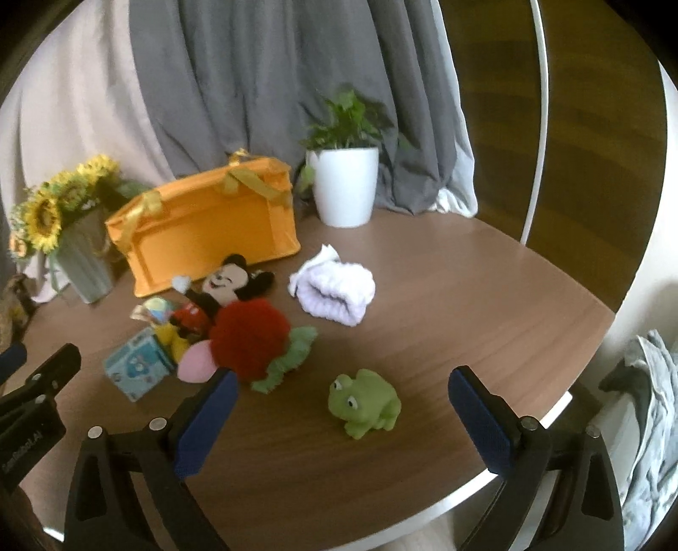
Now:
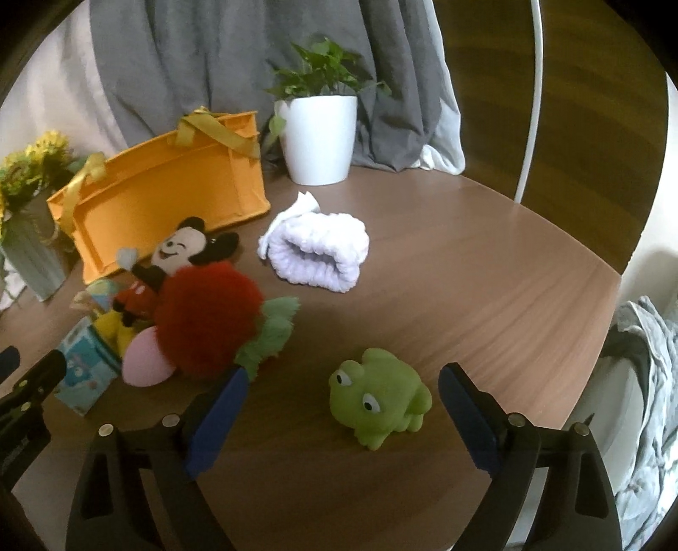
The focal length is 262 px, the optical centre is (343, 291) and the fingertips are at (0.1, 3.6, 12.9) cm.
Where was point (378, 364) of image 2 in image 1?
[364, 379]
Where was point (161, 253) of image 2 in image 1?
[211, 283]
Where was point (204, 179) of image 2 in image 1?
[246, 223]
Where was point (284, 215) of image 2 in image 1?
[310, 263]
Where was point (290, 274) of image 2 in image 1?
[312, 309]
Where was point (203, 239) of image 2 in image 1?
[245, 276]
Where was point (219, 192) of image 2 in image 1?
[258, 233]
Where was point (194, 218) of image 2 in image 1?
[237, 256]
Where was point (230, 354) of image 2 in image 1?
[264, 365]
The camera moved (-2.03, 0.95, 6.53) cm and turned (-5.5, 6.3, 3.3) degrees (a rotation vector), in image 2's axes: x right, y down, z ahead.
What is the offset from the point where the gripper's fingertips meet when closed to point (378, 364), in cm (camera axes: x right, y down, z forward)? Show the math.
Same point in image 1: (364, 379)
Lens distortion: small
Corrected for the turn = (364, 379) rotated by (5.5, -6.3, -3.3) degrees = (339, 351)
Disparity in x = 339 - 378 = -39 px
Pixels from centre = 339 - 343 = -4 px
Depth = (focal length · move right - pixels from centre · move ahead) / disparity = (262 · (-2.03) - (-4) · 6.53) / (-39) = (-531.86 - (-26.12)) / (-39) = -505.74 / (-39) = 13.0 cm
Right of the camera = (x - centre x) · depth / focal length = (378 - 343) · 13.0 / 262 = 1.7 cm
Down from the camera = (y - centre y) · depth / focal length = (364 - 291) · 13.0 / 262 = 3.6 cm
Offset = (right, down, depth) - fingertips = (1.7, 3.6, 13.0) - (0.1, 3.6, 12.9) = (1.6, 0.0, 0.1) cm
Would closing now pinch that exact spot? yes
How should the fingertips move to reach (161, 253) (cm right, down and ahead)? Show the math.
Same point in image 1: (211, 283)
Lens distortion: too large to triangulate
Depth ≈ 19.4 cm
Right of the camera ≈ -16.5 cm
Down from the camera ≈ -3.5 cm
Offset = (right, down, depth) - fingertips = (-16.5, -3.5, 19.4) - (0.1, 3.6, 12.9) = (-16.6, -7.1, 6.5) cm
Would closing now pinch that exact spot? no
